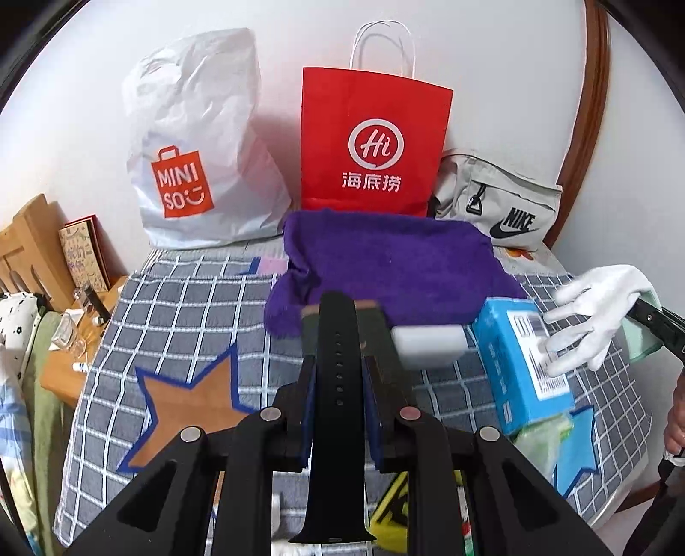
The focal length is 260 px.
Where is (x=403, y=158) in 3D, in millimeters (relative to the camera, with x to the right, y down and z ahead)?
(98, -214, 356)

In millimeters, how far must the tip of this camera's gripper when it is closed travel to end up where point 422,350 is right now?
129

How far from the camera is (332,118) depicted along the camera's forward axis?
309 mm

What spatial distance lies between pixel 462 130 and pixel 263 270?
475 mm

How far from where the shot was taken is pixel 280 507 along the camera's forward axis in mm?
161

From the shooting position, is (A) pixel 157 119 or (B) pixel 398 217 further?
(B) pixel 398 217

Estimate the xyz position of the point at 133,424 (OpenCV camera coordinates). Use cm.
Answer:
(-20.4, 12.7, 17.9)

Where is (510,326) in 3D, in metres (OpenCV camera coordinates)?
(0.191, 0.033, 0.248)

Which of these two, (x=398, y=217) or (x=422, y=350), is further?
(x=398, y=217)

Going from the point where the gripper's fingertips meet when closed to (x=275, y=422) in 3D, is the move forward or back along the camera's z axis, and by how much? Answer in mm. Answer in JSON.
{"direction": "back", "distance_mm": 61}

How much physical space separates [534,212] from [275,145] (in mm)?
529

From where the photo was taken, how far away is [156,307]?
0.282 meters

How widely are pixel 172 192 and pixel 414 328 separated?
1.099 ft

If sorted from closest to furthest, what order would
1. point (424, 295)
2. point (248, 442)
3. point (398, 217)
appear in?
point (248, 442) < point (424, 295) < point (398, 217)

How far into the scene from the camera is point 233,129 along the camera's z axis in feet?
0.786

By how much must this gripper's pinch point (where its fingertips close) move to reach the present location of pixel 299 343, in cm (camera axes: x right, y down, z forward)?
(-4.2, 1.5, 15.0)

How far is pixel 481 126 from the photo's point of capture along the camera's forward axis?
1.333ft

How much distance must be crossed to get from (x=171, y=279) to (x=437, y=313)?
1.150ft

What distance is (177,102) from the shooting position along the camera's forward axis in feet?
0.632

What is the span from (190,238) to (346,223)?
24.7cm

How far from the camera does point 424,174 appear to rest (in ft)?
1.242

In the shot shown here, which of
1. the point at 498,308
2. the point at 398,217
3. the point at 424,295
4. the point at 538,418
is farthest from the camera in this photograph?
the point at 398,217

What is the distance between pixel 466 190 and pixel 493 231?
9.8 centimetres

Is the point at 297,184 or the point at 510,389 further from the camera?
the point at 297,184

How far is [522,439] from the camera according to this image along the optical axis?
0.168 meters

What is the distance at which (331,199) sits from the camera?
413 mm

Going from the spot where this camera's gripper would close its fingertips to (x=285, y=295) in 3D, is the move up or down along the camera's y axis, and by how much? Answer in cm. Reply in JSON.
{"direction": "up", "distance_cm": 3.7}
